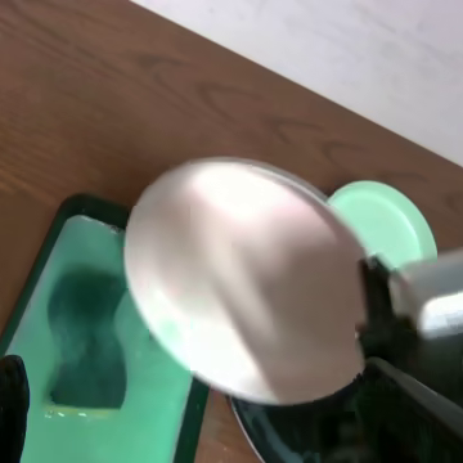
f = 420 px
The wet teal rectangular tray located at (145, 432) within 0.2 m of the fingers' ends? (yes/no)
no

